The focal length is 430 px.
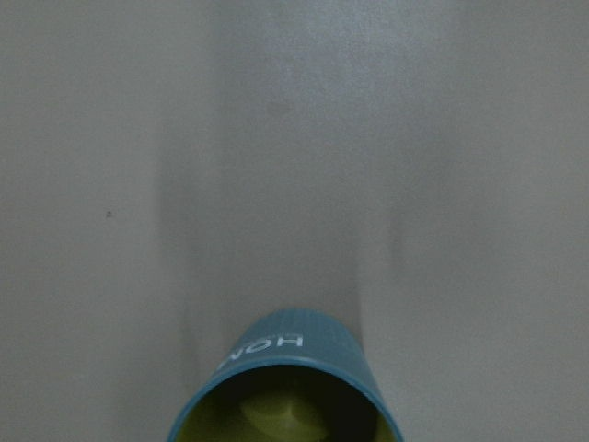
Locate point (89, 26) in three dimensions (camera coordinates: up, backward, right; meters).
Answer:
(0.112, -0.246, -0.119)

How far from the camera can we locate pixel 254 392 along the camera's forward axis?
0.24m

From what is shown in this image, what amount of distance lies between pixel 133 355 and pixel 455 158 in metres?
0.21

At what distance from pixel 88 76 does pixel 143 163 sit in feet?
0.20

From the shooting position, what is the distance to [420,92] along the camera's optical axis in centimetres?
23.6

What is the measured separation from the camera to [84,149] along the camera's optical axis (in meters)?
0.24

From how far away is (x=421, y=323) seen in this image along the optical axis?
0.23m

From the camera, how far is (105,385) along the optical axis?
0.797ft

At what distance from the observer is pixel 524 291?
0.23 metres

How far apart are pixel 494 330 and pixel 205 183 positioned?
17.9cm

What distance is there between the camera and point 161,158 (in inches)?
9.55

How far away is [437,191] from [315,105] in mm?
83

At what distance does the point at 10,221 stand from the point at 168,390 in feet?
0.44

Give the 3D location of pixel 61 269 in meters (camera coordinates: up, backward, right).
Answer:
(-0.029, -0.245, -0.135)

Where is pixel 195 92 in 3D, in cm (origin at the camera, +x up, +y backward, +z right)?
(7.2, -24.2, -5.7)

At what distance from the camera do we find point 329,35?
9.39 inches

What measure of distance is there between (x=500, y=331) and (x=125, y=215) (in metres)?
0.22

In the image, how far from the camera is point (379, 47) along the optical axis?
0.24 metres
